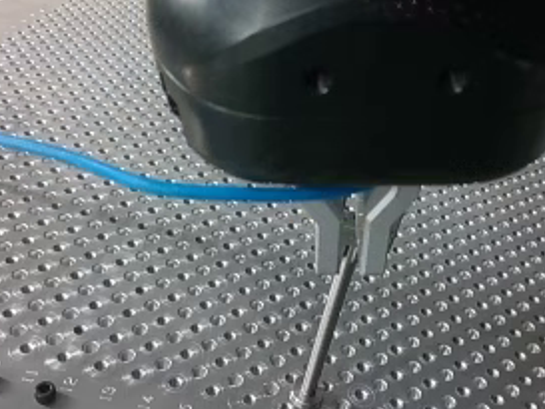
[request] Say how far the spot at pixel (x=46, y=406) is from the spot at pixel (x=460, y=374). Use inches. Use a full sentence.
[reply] The actual distance between the spot at pixel (x=46, y=406) and the spot at pixel (x=460, y=374) is close to 9.1 inches.
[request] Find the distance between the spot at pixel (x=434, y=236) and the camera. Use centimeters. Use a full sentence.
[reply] The camera sees the spot at pixel (x=434, y=236) at a depth of 47.3 centimeters.
